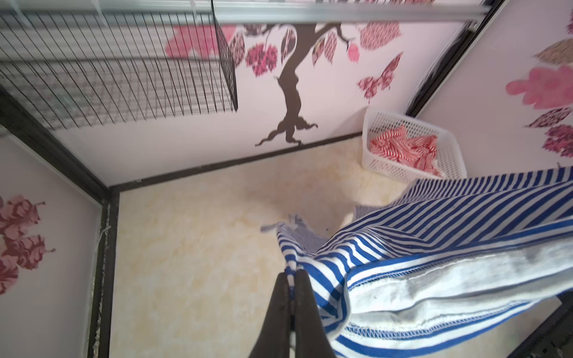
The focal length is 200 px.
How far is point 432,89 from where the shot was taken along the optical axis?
837mm

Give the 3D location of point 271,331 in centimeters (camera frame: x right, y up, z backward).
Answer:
(-0.5, -4.5, -6.1)

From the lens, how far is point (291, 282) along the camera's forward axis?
0.274ft

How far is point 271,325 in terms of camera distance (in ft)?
0.206

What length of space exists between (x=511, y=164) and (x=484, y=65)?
1.073 ft

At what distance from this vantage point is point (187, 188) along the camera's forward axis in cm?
61.2

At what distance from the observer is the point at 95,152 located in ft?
1.644

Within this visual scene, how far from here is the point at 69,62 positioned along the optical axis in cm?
35.4

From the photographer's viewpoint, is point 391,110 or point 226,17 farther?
point 391,110

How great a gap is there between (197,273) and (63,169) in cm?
38.0

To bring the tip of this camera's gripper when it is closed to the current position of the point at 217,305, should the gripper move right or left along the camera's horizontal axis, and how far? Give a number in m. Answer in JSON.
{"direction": "left", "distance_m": 0.161}

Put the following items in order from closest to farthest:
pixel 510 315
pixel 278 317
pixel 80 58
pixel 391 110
pixel 278 317 → pixel 510 315 → pixel 80 58 → pixel 391 110

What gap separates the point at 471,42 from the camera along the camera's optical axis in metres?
0.697

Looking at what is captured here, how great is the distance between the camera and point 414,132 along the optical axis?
812mm

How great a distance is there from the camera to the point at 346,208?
25.46 inches

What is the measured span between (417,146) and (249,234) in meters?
0.693

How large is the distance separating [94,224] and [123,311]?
0.743 ft

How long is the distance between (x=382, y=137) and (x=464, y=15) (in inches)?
16.03

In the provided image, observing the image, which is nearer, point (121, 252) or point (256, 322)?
point (256, 322)

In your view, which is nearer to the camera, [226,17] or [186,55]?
[226,17]

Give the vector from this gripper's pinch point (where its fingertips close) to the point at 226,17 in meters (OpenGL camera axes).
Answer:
(-0.116, 0.321, -0.279)

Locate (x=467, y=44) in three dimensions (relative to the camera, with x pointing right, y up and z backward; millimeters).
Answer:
(632, 422, -703)

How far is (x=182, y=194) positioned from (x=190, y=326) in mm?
318

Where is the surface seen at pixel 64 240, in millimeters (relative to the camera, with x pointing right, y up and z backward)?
(-474, -135, -424)

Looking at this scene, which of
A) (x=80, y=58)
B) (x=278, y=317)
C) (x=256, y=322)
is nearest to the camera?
(x=278, y=317)

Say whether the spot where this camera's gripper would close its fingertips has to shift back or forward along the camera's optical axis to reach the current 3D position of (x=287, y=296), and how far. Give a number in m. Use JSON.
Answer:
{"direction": "back", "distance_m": 0.018}

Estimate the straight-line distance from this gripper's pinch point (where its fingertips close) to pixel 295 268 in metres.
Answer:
0.010
